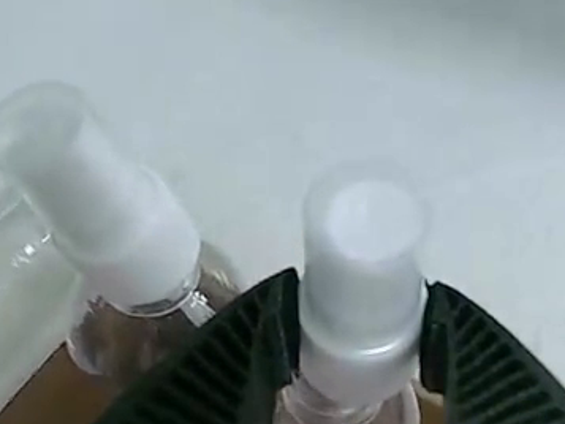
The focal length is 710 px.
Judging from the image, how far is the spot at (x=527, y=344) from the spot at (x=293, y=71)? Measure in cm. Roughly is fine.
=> 18 centimeters
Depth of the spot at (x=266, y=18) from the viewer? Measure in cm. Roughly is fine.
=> 39 centimeters
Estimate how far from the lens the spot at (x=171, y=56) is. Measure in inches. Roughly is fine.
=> 15 inches
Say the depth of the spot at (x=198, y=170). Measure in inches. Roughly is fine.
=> 13 inches
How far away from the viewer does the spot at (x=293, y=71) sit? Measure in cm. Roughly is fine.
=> 36 centimeters
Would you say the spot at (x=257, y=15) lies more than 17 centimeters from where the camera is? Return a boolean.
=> true
